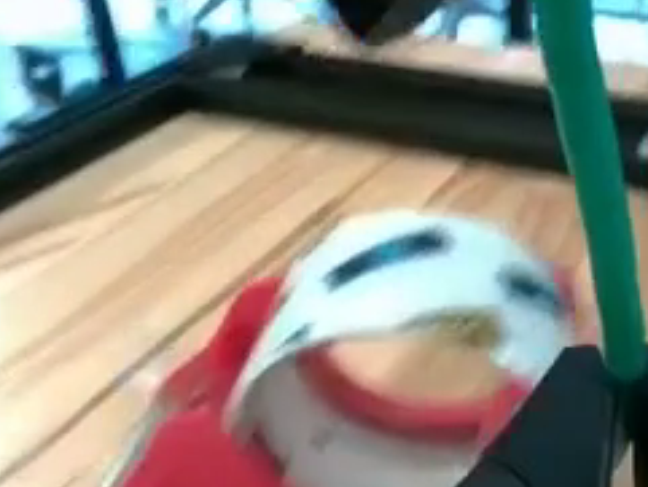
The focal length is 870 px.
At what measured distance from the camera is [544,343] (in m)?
0.20

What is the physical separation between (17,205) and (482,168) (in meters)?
0.23

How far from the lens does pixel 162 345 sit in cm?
34.7

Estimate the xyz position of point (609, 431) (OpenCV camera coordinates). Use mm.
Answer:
(25, 17, 74)

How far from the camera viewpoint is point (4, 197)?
1.500ft

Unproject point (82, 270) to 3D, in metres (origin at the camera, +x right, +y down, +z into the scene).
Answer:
(-0.099, 0.011, 0.402)

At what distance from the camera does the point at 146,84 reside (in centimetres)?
54.2

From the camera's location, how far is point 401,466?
24.6 centimetres

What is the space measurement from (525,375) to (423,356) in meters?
0.12

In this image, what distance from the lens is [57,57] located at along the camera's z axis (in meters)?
3.08

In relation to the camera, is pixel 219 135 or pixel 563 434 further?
pixel 219 135

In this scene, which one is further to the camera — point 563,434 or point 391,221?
point 391,221

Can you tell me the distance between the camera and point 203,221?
42.6 centimetres

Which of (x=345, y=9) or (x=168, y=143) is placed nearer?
(x=345, y=9)

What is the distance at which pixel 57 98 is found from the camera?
9.543ft

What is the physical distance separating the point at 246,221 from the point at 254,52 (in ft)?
0.59

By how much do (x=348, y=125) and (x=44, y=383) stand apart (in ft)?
0.72
